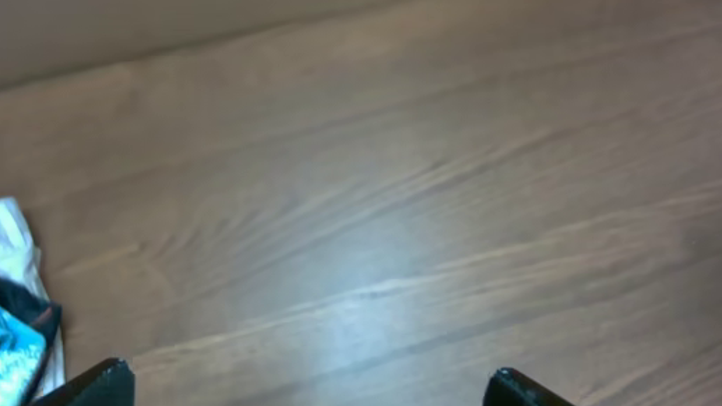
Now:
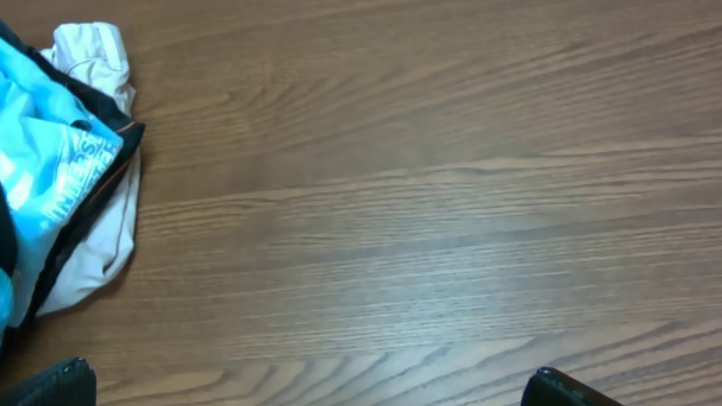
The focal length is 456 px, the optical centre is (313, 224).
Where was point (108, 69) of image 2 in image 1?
[11, 249]
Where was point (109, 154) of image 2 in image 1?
[33, 359]
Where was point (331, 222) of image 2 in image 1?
[253, 364]
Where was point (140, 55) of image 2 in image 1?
[39, 209]
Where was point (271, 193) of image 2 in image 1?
[194, 343]
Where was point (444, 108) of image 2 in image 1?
[337, 237]
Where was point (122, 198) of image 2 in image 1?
[50, 378]
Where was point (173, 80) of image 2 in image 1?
[79, 234]
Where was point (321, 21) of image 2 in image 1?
[216, 157]
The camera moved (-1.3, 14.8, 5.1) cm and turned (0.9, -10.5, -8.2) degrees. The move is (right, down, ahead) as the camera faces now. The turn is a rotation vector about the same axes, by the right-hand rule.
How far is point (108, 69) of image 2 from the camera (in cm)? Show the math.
Match in image 1: (11, 249)
Lens distortion: small
Without the rotation = (11, 249) rotated by (-0.9, 10.5, 8.2) degrees = (118, 220)
Disparity in y = 220 - 69 = 151 px
Pixels from centre = 220 - 224 = -4 px
Depth = (focal length * move down - pixels from centre * move ahead) / disparity = (456 * 14.8 - (-4) * 5.1) / 151 = (6748.8 - (-20.4)) / 151 = 6769.2 / 151 = 44.8 cm
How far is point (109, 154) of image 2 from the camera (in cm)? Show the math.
Match in image 1: (33, 359)
Lens distortion: small
Without the rotation = (33, 359) rotated by (-0.9, 10.5, 8.2) degrees = (122, 322)
Disparity in y = 322 - 154 = 168 px
Pixels from centre = 322 - 224 = 98 px
Depth = (focal length * move down - pixels from centre * move ahead) / disparity = (456 * 14.8 - 98 * 5.1) / 168 = (6748.8 - 499.8) / 168 = 6249 / 168 = 37.2 cm
